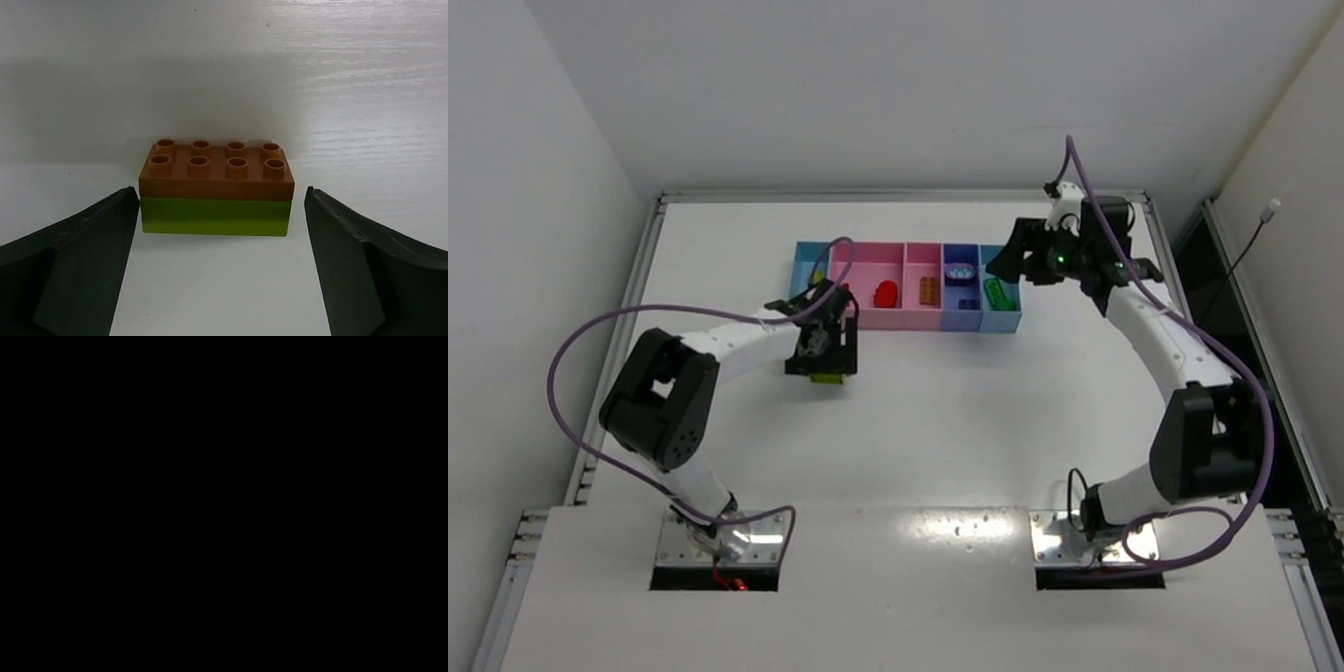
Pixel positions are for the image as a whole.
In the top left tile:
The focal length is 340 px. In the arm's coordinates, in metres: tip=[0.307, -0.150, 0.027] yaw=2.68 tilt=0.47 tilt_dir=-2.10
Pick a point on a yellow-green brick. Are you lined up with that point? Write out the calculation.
Yellow-green brick: pixel (215, 216)
Where the gripper would land: (219, 195)
Offset right in the picture: about -0.002 m
Offset up in the picture: about -0.007 m
Picture right, in the arm's axes = (cos(yaw), sin(yaw)) = (cos(2.68), sin(2.68)) = (-0.895, 0.445)
Picture up, in the arm's axes = (-sin(yaw), cos(yaw)) = (-0.445, -0.895)
Move = offset right * picture right + offset up * picture up = -0.002 * (-0.895, 0.445) + (-0.007) * (-0.445, -0.895) = (0.005, 0.005) m
New position = tip + move = (0.307, -0.150) + (0.005, 0.005) = (0.312, -0.145) m
Distance to move = sqrt(0.005^2 + 0.005^2) = 0.007 m
Lined up (within 0.02 m)? 0.007 < 0.02, so yes
